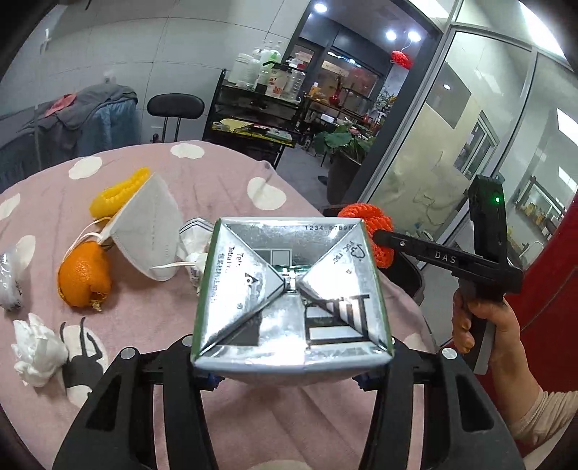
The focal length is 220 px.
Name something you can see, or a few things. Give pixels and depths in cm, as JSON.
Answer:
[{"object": "face mask", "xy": [145, 231], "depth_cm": 16.0}, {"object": "spotted pink cloth", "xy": [216, 174], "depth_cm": 32.6}]

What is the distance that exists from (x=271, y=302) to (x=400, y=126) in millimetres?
1786

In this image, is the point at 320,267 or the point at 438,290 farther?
the point at 438,290

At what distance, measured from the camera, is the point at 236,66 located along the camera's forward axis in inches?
29.20

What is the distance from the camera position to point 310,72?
10.976 feet

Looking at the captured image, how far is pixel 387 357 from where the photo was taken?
2.46 inches

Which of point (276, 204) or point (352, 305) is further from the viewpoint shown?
point (276, 204)

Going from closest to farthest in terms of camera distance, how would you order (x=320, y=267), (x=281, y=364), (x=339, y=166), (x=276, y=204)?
(x=281, y=364), (x=320, y=267), (x=276, y=204), (x=339, y=166)

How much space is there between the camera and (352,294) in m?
0.08

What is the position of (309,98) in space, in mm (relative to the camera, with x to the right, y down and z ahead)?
(371, -2733, 3576)

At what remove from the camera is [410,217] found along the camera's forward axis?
213.2 centimetres

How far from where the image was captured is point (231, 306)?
73mm

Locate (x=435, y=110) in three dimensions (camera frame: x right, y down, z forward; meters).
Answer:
(1.198, -1.089, 1.297)

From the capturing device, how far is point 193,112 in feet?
2.87

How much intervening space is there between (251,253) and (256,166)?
34.3 cm

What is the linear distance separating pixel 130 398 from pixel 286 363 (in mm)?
54

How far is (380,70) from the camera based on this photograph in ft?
11.15

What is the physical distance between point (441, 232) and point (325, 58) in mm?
3755
